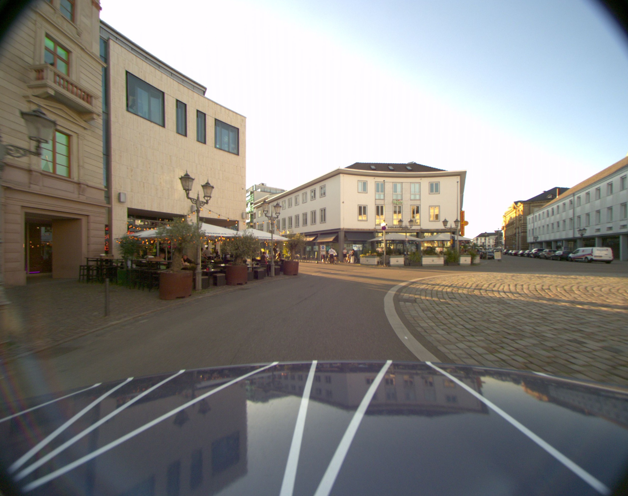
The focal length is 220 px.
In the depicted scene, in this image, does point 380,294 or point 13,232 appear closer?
point 380,294

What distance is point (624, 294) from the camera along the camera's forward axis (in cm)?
710

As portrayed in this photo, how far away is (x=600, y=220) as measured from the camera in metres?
32.6

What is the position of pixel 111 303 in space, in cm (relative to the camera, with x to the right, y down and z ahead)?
(-667, 174, 723)

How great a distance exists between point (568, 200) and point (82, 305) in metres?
66.8

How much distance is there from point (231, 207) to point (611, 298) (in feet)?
70.9

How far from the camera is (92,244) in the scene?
11.6 metres

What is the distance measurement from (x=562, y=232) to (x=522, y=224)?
39.2m

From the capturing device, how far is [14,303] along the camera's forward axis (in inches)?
274

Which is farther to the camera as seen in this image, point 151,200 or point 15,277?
point 151,200

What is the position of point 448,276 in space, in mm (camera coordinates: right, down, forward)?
(7956, 1531, 13161)

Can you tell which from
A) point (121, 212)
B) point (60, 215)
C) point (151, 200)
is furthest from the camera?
point (151, 200)

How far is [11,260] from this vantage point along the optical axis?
868cm

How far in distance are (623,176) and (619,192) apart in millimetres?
1932

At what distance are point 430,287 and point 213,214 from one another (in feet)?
55.4

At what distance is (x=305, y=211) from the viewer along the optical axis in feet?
110

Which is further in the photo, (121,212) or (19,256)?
(121,212)

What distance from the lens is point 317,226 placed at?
30.2m

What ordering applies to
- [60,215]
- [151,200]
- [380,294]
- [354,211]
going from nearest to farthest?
[380,294]
[60,215]
[151,200]
[354,211]

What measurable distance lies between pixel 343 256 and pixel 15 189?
24217 mm

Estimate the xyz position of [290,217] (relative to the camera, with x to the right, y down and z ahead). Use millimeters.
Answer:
(-4127, -5527, 37234)

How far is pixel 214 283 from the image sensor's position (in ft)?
32.9

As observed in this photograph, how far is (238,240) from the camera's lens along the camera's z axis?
1006 cm
